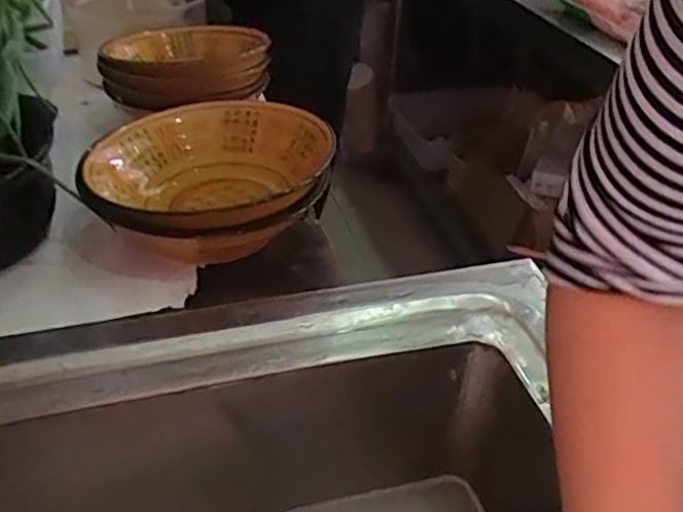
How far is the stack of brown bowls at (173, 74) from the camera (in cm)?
70.2
